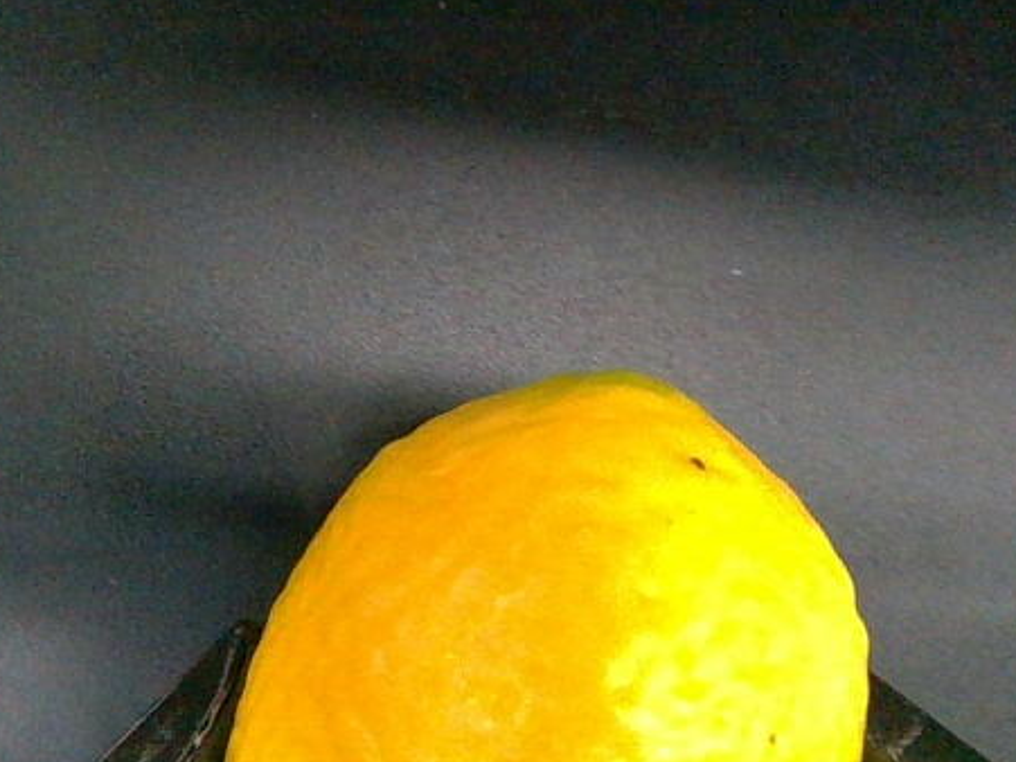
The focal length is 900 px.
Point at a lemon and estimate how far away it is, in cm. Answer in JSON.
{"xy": [535, 713], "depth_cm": 6.2}
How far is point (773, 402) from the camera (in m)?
0.115
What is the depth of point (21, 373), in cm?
11.4
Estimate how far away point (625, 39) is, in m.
0.113
